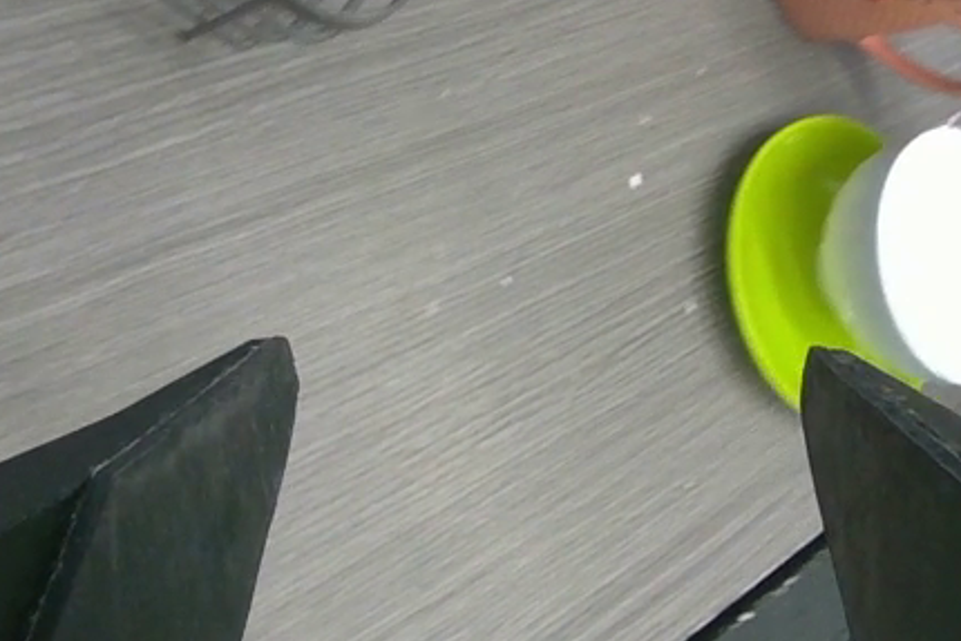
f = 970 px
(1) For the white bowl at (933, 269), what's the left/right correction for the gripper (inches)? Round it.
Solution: right by 7 in
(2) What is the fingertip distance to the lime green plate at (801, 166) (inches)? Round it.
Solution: ~14 in
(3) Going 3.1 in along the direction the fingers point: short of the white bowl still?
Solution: yes
